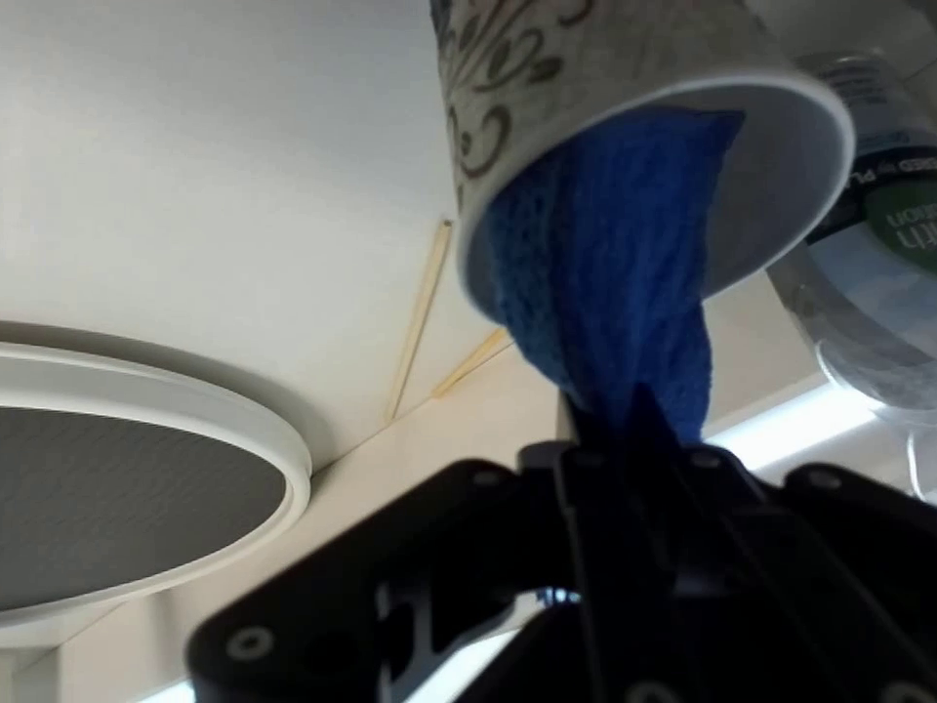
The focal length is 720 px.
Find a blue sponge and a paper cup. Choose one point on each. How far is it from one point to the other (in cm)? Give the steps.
Blue sponge: pixel (595, 223), depth: about 14.1 cm
Paper cup: pixel (551, 62), depth: about 13.4 cm
Difference in the image plane: about 3.0 cm
Depth difference = 14.1 - 13.4 = 0.7 cm
Straight-line distance = sqrt(difference in the image plane^2 + depth difference^2) = sqrt(3.0^2 + 0.7^2) = 3.1 cm
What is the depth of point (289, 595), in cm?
9.2
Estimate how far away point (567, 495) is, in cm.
11.3
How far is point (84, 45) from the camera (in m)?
0.21
